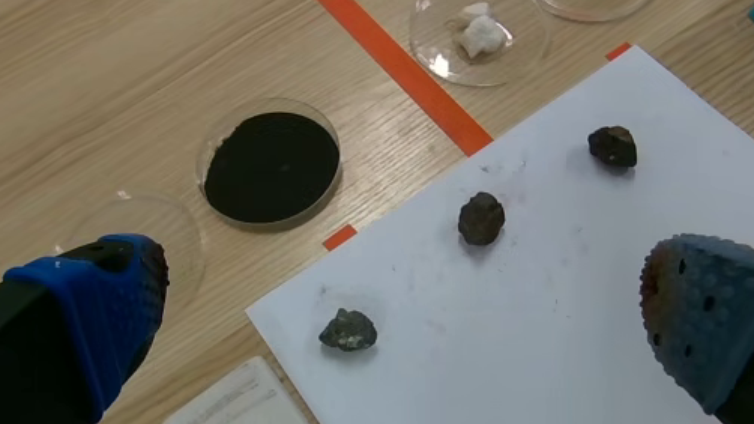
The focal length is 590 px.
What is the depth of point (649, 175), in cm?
34.0
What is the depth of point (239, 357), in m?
0.319
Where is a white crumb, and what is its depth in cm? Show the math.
Pixel: (481, 38)
Edge pixels: (467, 52), (496, 23)
Size in the image = sqrt((496 - 467)^2 + (52 - 23)^2) = 41 px
Actual size ≈ 2.6 cm
Distance = focal length * actual size / size in the image = 590 * 2.6 / 41 = 37.4 cm
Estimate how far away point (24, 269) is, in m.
0.086
